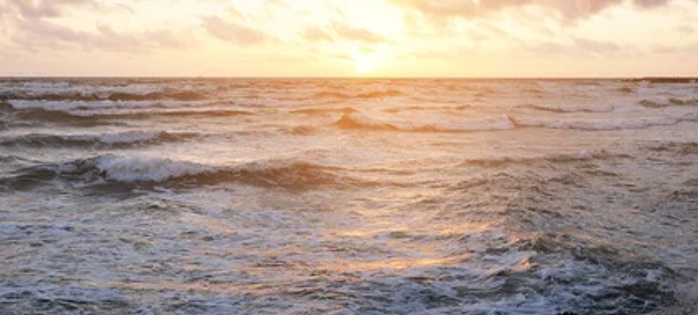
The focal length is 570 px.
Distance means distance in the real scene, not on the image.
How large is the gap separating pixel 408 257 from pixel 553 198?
4.77 meters

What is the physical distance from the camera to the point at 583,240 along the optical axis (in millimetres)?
8131

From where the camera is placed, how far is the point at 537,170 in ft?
47.8

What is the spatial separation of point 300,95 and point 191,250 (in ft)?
168

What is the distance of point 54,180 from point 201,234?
6.80 m

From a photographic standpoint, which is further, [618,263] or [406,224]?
[406,224]

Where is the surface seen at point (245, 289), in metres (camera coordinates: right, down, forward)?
(-1.18, 1.50, 6.39)

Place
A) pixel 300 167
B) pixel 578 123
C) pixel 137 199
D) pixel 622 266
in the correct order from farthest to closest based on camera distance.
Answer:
pixel 578 123
pixel 300 167
pixel 137 199
pixel 622 266

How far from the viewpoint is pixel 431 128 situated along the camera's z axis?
27.4 metres

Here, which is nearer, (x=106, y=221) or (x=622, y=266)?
(x=622, y=266)

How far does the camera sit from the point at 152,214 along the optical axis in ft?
33.5

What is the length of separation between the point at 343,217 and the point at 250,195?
2.95m

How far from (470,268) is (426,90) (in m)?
71.5

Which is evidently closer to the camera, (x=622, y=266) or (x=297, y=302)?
(x=297, y=302)

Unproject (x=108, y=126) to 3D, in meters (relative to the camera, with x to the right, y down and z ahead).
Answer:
(-11.92, -1.53, 27.71)

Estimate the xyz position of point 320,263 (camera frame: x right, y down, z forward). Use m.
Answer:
(-0.37, 1.38, 7.33)

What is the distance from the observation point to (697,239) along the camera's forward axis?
8.32 metres

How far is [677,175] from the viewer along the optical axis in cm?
1371

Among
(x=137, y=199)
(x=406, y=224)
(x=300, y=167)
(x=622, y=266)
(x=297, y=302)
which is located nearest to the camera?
(x=297, y=302)

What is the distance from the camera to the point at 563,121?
1185 inches

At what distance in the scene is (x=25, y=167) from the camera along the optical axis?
15072 millimetres

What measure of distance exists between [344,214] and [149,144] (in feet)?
44.6

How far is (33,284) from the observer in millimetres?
6471
